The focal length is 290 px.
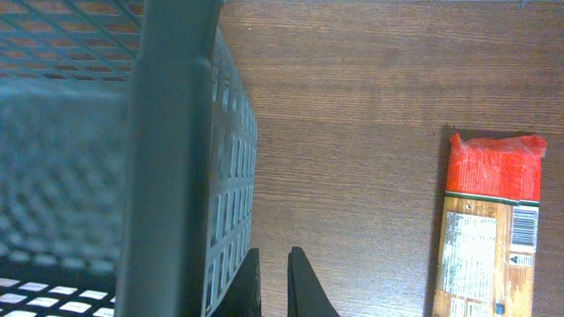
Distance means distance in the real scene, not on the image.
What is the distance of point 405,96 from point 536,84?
13.8cm

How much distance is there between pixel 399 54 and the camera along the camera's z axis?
0.330 metres

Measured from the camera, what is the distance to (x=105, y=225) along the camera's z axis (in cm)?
32.9

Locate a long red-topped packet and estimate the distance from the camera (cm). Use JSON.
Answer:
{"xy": [489, 230], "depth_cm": 27.6}

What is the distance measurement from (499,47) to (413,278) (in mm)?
275

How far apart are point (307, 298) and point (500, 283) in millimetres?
307

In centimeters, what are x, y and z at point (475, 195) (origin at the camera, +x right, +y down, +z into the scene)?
(19.4, 3.8, 28.1)

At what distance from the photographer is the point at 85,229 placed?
332 mm

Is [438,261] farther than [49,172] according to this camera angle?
No

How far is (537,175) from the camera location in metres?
0.280

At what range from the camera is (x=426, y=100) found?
0.323m

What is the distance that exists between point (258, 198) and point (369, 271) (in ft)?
0.490

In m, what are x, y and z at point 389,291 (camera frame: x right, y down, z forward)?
(0.122, 0.148, 0.313)

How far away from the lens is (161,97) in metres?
0.062

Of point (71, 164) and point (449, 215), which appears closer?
point (449, 215)

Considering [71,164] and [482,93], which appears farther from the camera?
[71,164]

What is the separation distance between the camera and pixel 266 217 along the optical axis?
335 millimetres

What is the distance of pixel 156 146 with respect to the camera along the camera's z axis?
62 millimetres
